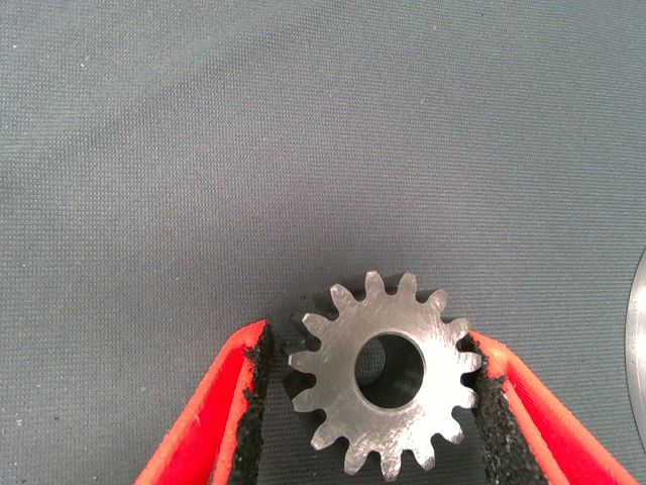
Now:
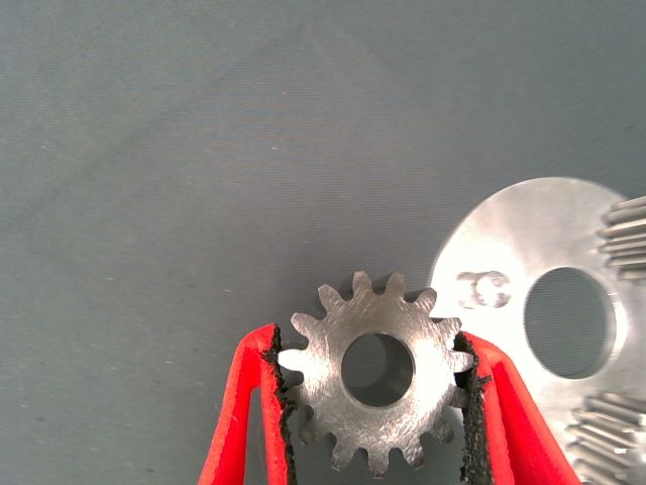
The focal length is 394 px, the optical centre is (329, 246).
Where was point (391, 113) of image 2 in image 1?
[557, 60]
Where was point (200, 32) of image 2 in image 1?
out of view
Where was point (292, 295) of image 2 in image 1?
hidden
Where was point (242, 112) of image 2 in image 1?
[364, 34]
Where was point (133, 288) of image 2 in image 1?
[194, 286]
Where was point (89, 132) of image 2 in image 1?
[133, 36]
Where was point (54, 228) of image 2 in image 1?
[66, 181]
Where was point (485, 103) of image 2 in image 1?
out of view
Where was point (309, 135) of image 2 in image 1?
[454, 77]
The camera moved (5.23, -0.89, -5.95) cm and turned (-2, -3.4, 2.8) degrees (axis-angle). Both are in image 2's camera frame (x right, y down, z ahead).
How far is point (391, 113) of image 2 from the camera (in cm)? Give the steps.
Match in image 1: (557, 60)
Lens distortion: small
Without the rotation = (557, 60) rotated by (2, 3.4, -2.8) degrees = (584, 23)
Parallax in x = 584 - 391 = 193 px
Pixels from centre = 584 - 329 = 255 px
Depth = (focal length · move right - pixels from centre · move ahead) / parallax = (394 · 5.23 - 255 · (-5.95)) / 193 = (2060.62 - (-1517.25)) / 193 = 3577.87 / 193 = 18.5 cm
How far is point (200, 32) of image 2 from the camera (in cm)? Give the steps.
Match in image 1: out of view, so can't triangulate
Depth by eye ≈ 17.5 cm
